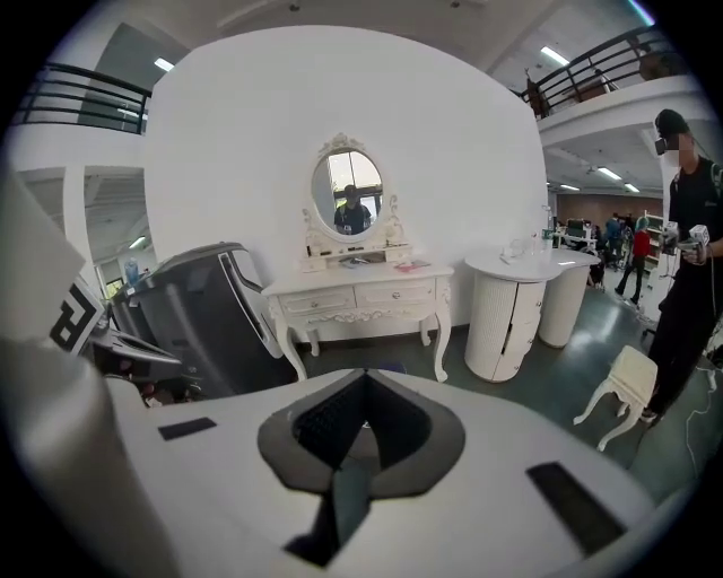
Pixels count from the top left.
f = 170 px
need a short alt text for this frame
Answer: Fisheye view of a white vanity area in an open hall
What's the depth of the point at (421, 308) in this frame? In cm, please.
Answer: 83.0 cm
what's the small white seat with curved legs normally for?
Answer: Sitting at a dressing table
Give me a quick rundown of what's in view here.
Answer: A fisheye view of a large indoor space, with an ornate white dressing table and oval mirror against a white partition. A white fluted desk and a small stool are to the right, where a person in dark clothes and a headset stands holding devices. More people and shelves are in the background, and there are railed balconies above.
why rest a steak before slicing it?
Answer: Resting helps the meat hold on to its juices instead of losing them when it's cut.
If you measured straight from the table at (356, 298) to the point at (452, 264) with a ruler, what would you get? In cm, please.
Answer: 78.6 cm
